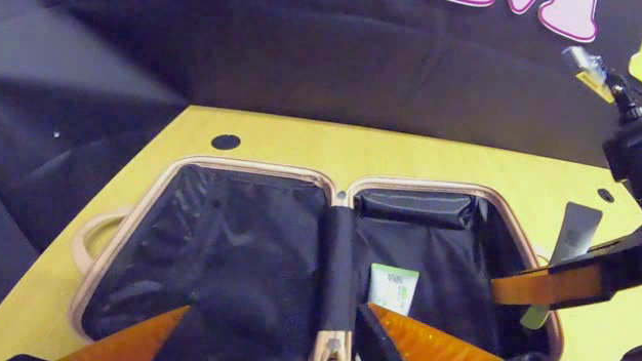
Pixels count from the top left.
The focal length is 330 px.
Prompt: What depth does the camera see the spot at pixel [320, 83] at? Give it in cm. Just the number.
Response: 57.7

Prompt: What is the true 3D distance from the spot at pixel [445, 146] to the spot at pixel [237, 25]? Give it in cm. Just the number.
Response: 49.3

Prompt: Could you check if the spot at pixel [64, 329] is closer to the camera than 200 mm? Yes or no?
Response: No.

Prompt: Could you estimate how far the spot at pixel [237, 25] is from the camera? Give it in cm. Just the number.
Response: 46.9

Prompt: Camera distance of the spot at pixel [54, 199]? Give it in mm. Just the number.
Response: 519

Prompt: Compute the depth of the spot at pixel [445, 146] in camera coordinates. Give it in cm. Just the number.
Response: 66.7

